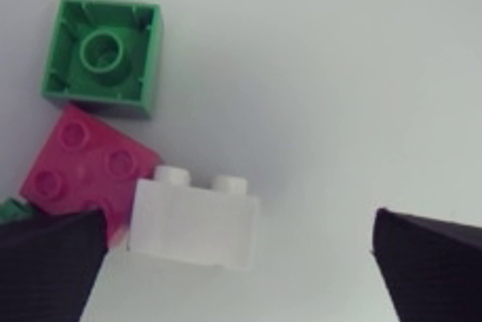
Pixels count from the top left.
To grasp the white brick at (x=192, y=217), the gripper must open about 2 centimetres.
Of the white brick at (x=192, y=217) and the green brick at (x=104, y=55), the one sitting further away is the green brick.
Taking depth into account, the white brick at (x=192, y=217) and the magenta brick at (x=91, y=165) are 3 centimetres apart.
